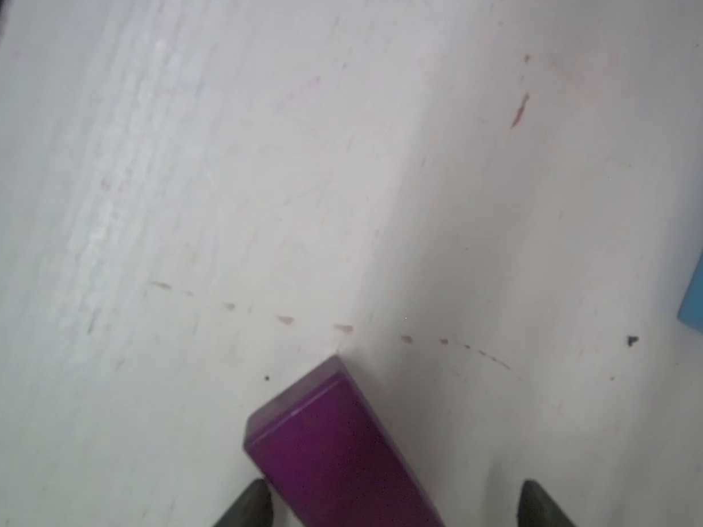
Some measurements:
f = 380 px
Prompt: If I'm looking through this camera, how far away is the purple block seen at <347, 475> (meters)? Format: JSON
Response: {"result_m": 0.090}

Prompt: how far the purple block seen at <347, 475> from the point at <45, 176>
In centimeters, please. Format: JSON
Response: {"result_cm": 9.3}

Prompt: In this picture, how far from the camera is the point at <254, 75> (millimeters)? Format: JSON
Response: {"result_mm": 98}

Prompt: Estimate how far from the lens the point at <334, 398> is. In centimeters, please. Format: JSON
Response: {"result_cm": 8.8}

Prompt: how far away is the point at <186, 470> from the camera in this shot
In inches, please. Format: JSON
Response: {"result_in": 4.1}

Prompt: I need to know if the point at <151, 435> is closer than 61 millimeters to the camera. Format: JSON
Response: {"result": false}

